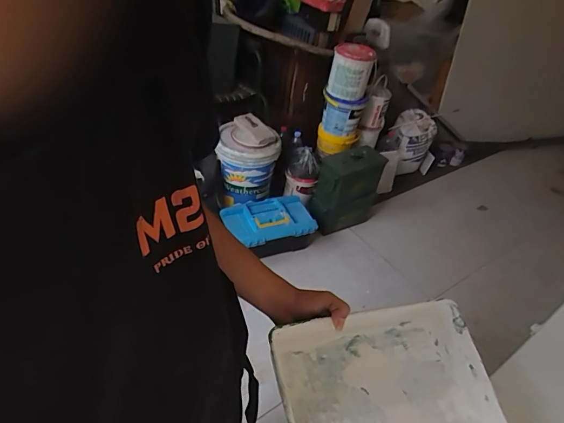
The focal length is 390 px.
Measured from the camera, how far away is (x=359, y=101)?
5.804ft

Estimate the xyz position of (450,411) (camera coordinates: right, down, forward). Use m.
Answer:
(0.226, 0.268, 0.534)

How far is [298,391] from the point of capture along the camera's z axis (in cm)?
52.3

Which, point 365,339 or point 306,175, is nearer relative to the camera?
point 365,339

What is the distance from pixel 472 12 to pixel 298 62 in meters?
1.175

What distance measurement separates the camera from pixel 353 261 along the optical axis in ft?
6.466

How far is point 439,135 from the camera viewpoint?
8.611ft

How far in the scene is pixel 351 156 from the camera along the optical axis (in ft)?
5.892

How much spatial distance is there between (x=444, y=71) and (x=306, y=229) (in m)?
1.580

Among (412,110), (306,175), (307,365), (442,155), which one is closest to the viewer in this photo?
(307,365)

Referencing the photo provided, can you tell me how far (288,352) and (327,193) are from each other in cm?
130.4

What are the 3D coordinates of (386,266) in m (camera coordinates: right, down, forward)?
(0.491, 0.259, 1.876)

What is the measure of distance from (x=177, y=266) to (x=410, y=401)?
16.84 inches

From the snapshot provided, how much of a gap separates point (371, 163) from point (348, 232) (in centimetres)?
37.7

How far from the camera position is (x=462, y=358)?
0.557m

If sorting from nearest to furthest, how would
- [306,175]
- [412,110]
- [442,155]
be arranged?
[306,175] < [412,110] < [442,155]

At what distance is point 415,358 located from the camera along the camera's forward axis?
0.586 meters

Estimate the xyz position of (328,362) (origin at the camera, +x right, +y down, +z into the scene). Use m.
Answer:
(0.066, 0.214, 0.560)

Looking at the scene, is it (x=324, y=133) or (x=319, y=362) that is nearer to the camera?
(x=319, y=362)

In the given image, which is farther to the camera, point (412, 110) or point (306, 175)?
point (412, 110)

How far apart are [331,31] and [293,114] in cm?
44.6

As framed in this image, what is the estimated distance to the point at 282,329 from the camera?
0.502 meters

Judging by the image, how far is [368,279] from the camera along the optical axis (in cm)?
191.0
